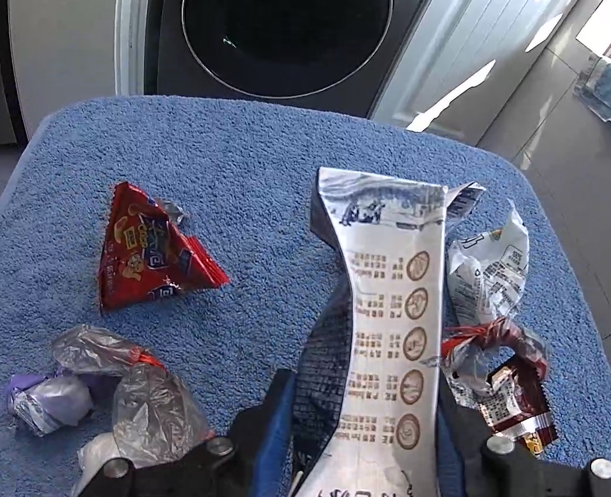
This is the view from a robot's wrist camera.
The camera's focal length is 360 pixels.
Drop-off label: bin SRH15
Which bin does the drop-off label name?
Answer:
Bin SRH15
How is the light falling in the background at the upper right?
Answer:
In bright streaks of sunlight
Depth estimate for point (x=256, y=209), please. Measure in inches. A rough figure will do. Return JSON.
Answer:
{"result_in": 11}
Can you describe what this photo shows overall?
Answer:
A gripper's fingers hold a tall white and dark blue package above a surface covered in blue towel-like fabric. Red, clear, purple and brown wrappers and small bags lie on either side of it. Behind the surface are a dark appliance with a round door, a white panel and a grey tiled floor.
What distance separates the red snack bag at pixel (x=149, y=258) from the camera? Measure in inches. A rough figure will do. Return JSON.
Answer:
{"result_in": 8}
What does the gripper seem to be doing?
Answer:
It seems to be picking up or moving a package from among some scattered wrappers.
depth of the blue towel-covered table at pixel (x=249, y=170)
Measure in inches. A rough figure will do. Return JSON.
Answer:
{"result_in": 12}
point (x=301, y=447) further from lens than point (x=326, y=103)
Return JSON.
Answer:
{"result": false}
